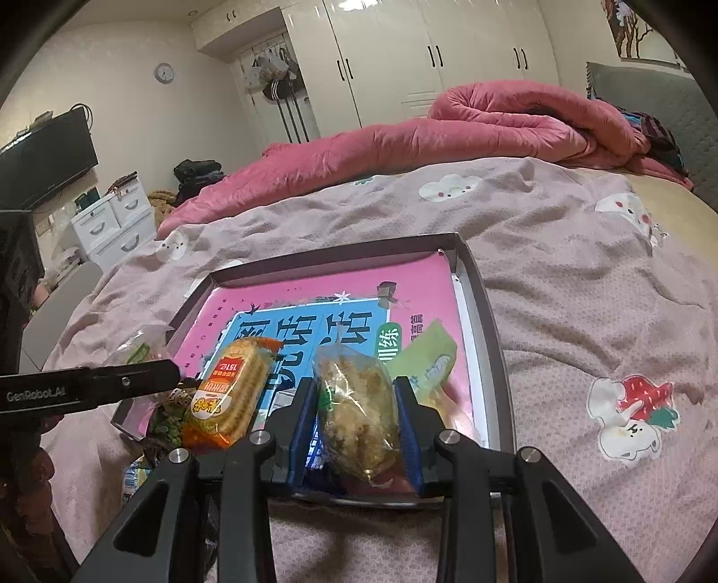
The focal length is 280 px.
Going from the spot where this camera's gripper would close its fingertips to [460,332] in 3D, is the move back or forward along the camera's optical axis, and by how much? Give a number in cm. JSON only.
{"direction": "forward", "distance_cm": 5.9}

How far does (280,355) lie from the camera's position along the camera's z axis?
0.716ft

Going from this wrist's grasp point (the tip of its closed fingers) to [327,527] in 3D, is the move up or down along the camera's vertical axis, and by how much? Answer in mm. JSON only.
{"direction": "down", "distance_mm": 80}

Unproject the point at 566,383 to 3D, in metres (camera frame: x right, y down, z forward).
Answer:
(0.135, 0.045, 0.135)

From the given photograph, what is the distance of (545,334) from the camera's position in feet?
0.531

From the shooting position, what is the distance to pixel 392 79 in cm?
170.2

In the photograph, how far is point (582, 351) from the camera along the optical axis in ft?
0.473

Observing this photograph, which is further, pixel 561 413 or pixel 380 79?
pixel 380 79

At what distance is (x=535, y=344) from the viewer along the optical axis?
0.524 feet

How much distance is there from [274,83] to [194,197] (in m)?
2.629

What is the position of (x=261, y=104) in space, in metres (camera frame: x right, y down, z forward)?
(-1.110, -2.462, 2.415)

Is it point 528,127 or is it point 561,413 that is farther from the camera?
point 528,127

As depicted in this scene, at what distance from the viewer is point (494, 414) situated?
0.131 m

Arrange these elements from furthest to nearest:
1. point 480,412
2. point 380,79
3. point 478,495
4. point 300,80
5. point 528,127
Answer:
point 300,80, point 380,79, point 528,127, point 480,412, point 478,495

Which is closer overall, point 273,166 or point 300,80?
point 273,166

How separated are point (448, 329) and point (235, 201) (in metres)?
0.623

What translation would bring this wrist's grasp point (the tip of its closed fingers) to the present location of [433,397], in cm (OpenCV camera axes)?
(4.0, 0.8, 0.8)

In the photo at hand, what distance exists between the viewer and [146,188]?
4.735 feet

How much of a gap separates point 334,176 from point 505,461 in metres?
0.660

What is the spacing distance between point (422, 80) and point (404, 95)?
21.7 cm

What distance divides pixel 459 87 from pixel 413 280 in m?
0.889

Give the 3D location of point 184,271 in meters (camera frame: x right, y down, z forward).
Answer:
(-0.300, -0.073, 0.411)

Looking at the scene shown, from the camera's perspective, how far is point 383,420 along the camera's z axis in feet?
0.319

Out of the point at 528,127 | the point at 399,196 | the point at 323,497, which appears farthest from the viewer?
the point at 528,127

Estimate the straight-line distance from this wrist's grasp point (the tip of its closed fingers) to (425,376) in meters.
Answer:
0.040

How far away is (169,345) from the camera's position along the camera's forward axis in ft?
0.808

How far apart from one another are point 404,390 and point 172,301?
37.0cm
